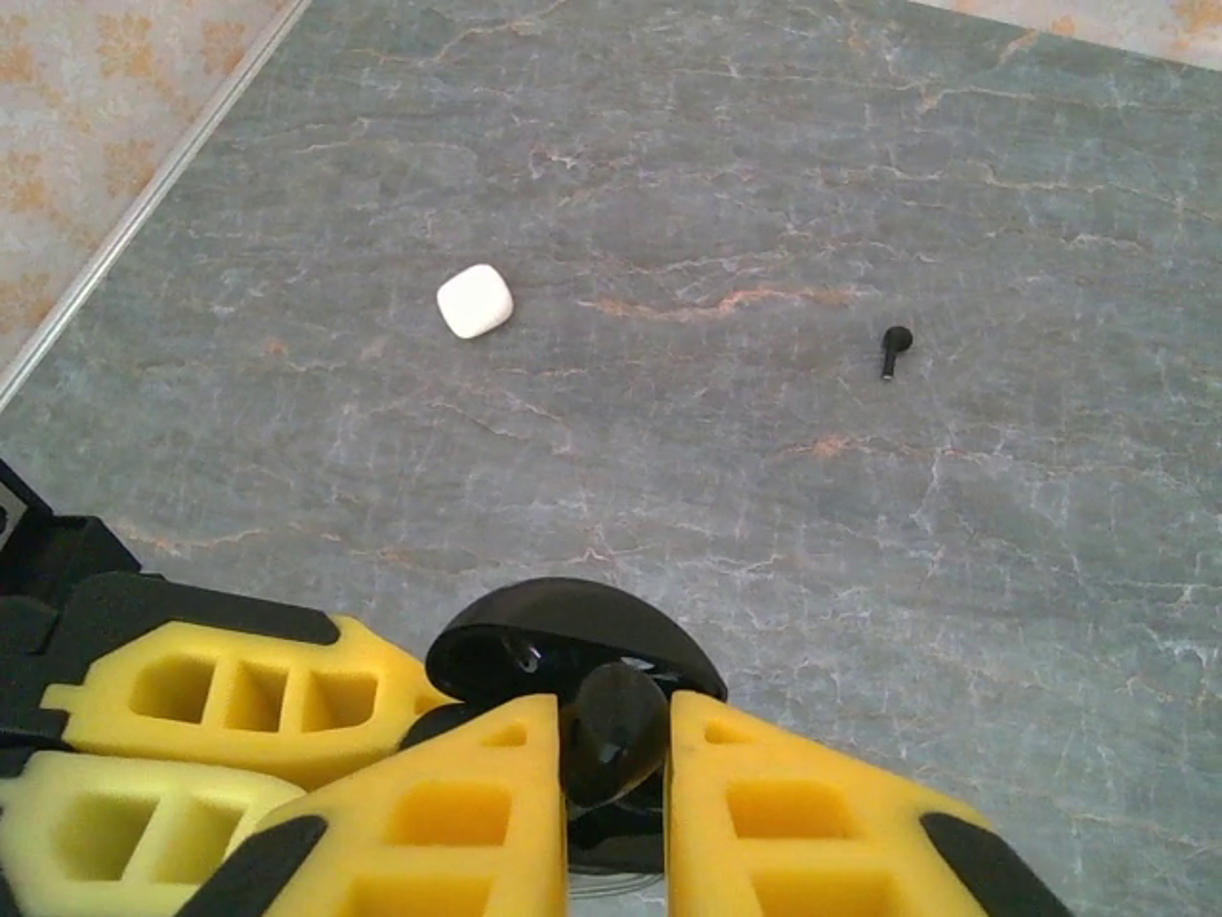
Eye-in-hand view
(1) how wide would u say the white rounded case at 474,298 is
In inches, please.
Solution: 1.9in.
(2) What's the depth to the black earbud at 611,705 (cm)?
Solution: 8.5cm.
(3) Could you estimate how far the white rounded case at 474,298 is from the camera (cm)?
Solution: 48.6cm.
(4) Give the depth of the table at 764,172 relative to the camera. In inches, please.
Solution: 20.0in.
